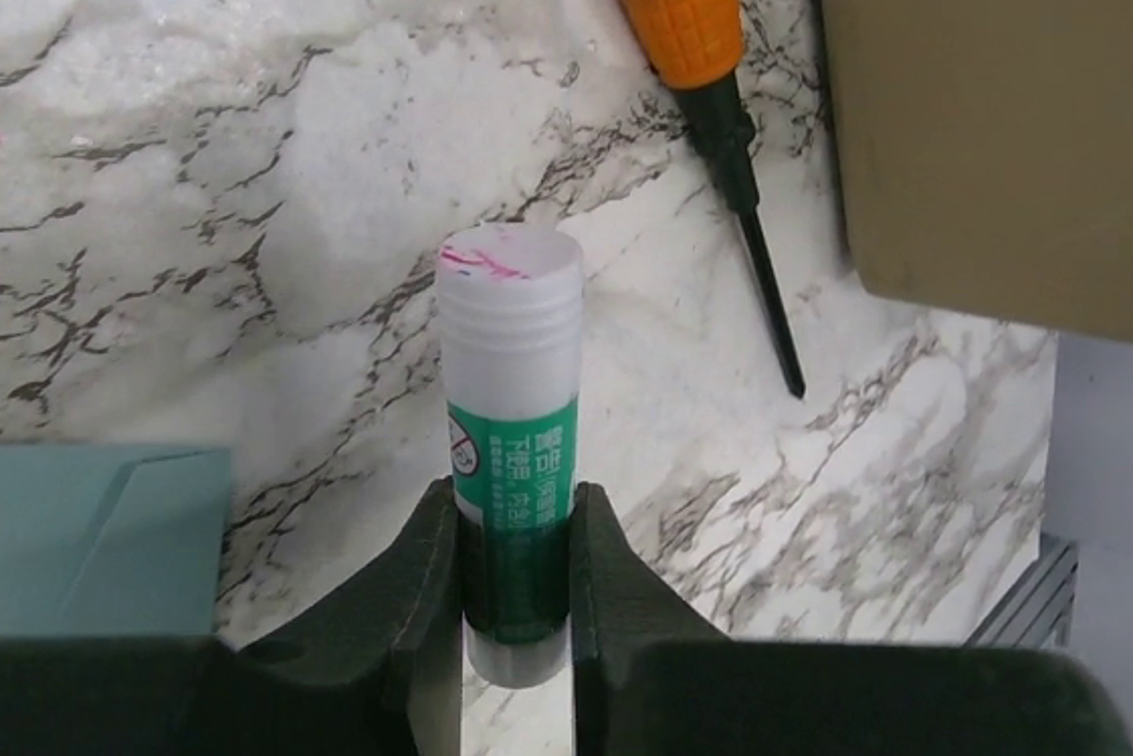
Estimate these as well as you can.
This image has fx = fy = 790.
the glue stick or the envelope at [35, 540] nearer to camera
the glue stick
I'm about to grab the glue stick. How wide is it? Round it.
roughly 2 cm
